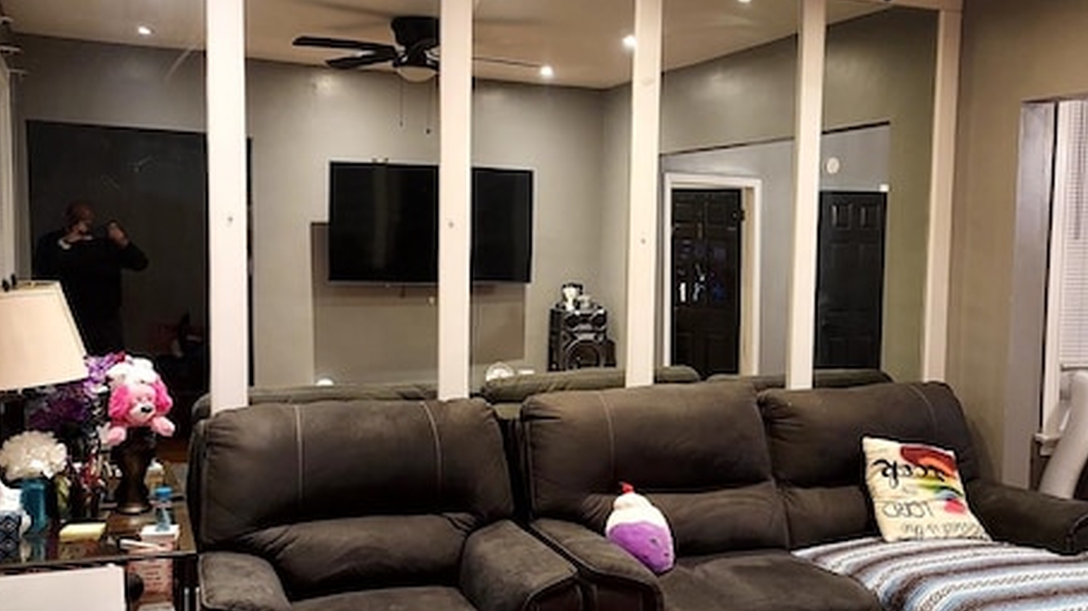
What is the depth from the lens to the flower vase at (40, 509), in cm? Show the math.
Edge pixels: (37, 478), (42, 533)
Actual span across the view: about 16.3 cm
Span in pixels = sqrt((42 - 37)^2 + (533 - 478)^2) = 55 px
Focal length: about 1000 px
Distance from the camera = focal length * actual span / span in pixels = 1000 * 16.3 / 55 = 296.4 cm
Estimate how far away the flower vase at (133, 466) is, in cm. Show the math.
Edge pixels: (138, 427), (128, 516)
Actual span across the view: about 27.4 cm
Span in pixels = sqrt((138 - 128)^2 + (516 - 427)^2) = 90 px
Distance from the camera = focal length * actual span / span in pixels = 1000 * 27.4 / 90 = 304.4 cm
